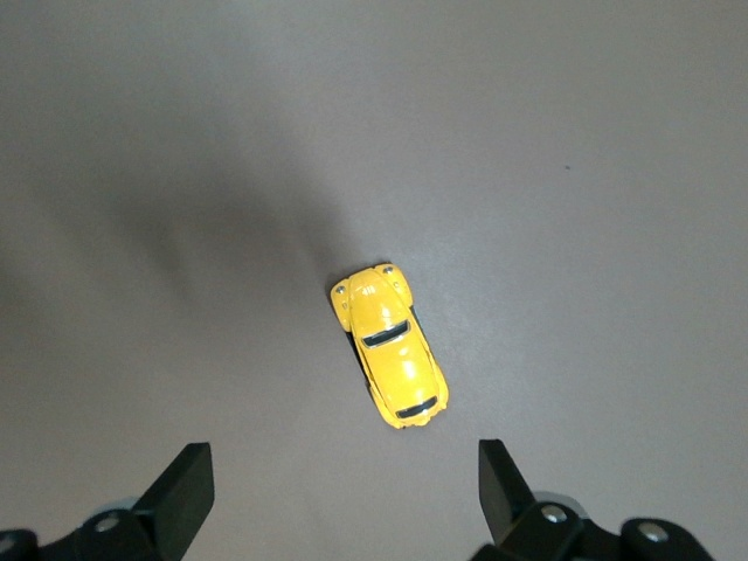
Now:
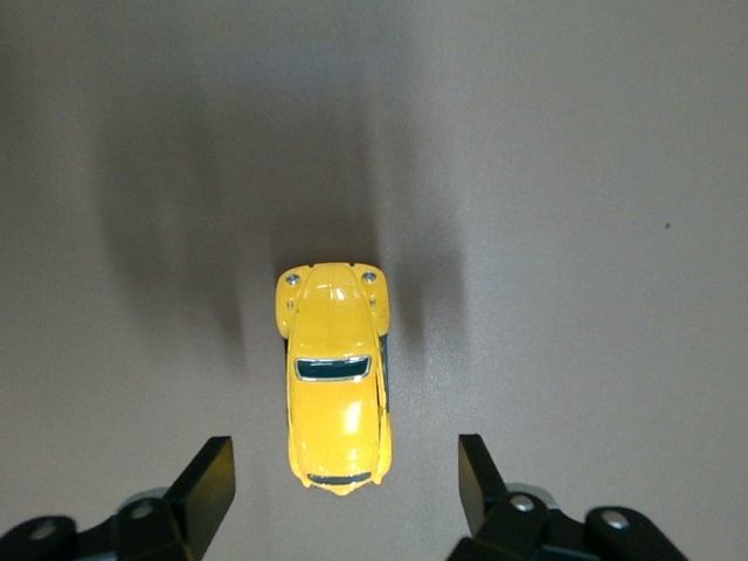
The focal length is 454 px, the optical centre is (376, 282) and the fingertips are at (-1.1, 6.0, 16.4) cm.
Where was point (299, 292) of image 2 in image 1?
[347, 296]
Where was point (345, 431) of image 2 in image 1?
[409, 373]
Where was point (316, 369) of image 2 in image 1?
[376, 339]
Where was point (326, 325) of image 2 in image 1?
[373, 310]
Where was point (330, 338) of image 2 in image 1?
[378, 317]
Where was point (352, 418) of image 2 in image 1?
[411, 363]
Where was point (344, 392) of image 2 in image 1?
[399, 348]
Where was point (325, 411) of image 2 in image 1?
[392, 364]
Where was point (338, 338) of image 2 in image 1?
[383, 316]
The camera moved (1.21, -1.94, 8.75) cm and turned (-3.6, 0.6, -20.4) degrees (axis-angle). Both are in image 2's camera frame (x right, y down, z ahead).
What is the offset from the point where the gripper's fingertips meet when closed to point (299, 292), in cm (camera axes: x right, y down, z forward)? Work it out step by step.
Same point in image 1: (347, 296)
Lens distortion: small
With the camera's turn undone = (347, 296) rotated by (3.6, -0.6, 20.4) degrees = (344, 256)
Shift in x = 344 - 299 = 45 px
Pixels from centre = 344 - 376 = -32 px
Depth = (focal length * move right - pixels from centre * move ahead) / shift = (454 * 1.21 - (-32) * 8.75) / 45 = (549.34 - (-280)) / 45 = 829.34 / 45 = 18.4 cm
Right of the camera = (x - centre x) * depth / focal length = (299 - 376) * 18.4 / 454 = -3.1 cm
Down from the camera = (y - centre y) * depth / focal length = (292 - 282) * 18.4 / 454 = 0.4 cm
From the fingertips = (right, down, depth) - fingertips = (-3.1, 0.4, 18.4) - (-1.1, 6.0, 16.4) = (-2.0, -5.6, 2.0) cm
Would closing now pinch that exact spot? no
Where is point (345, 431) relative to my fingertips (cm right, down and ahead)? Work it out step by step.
Same point in image 1: (409, 373)
Lens distortion: small
With the camera's turn undone = (409, 373) rotated by (3.6, -0.6, 20.4) degrees = (376, 349)
Shift in y = 349 - 431 = -82 px
Pixels from centre = 349 - 282 = 67 px
Depth = (focal length * move down - pixels from centre * move ahead) / shift = (454 * (-1.94) - 67 * 8.75) / (-82) = (-880.76 - 586.25) / (-82) = -1467.01 / (-82) = 17.9 cm
Right of the camera = (x - centre x) * depth / focal length = (345 - 376) * 17.9 / 454 = -1.2 cm
Down from the camera = (y - centre y) * depth / focal length = (431 - 282) * 17.9 / 454 = 5.9 cm
From the fingertips = (right, down, depth) - fingertips = (-1.2, 5.9, 17.9) - (-1.1, 6.0, 16.4) = (-0.1, -0.1, 1.5) cm
Would closing now pinch that exact spot? no
